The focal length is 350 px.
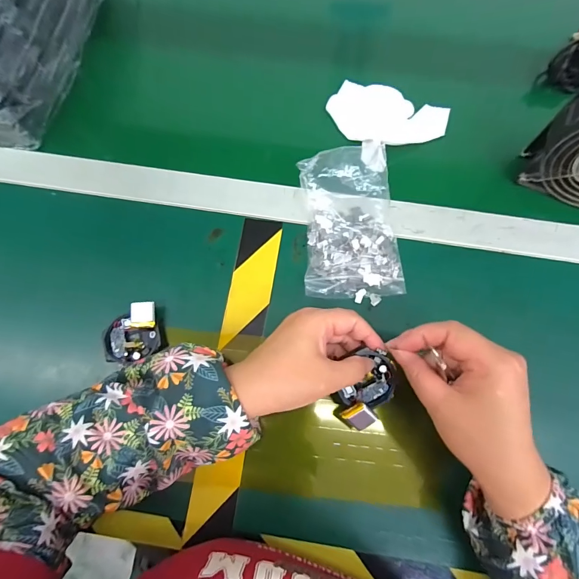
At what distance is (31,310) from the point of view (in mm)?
940

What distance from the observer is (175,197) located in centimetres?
37.4

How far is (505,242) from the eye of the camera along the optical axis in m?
0.363

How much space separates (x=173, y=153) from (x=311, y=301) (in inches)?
23.47

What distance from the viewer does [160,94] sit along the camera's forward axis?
68.9cm

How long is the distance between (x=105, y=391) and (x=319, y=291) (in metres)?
0.194

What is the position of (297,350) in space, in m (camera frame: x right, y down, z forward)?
(0.006, 0.044, 0.246)

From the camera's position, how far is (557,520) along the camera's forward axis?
21.2 cm

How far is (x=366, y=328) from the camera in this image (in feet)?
0.911

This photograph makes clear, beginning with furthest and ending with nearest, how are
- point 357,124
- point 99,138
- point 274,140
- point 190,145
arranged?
point 274,140 > point 190,145 > point 99,138 > point 357,124

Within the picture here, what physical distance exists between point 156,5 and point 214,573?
2.759 feet

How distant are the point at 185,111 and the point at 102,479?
71.4 cm

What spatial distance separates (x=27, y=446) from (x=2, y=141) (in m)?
0.339

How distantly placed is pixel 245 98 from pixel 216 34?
0.118 m

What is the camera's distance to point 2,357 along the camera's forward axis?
90.7 cm

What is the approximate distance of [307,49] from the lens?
0.790 metres

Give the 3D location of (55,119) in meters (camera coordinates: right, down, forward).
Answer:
(-0.272, -0.195, 0.414)

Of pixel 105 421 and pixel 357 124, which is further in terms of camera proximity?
pixel 357 124

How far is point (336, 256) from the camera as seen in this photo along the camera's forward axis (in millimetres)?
346

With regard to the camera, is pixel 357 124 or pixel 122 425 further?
pixel 357 124

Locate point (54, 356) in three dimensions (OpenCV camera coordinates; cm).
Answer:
(-70.0, 20.2, 100.4)

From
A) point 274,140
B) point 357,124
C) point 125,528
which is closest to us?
point 125,528
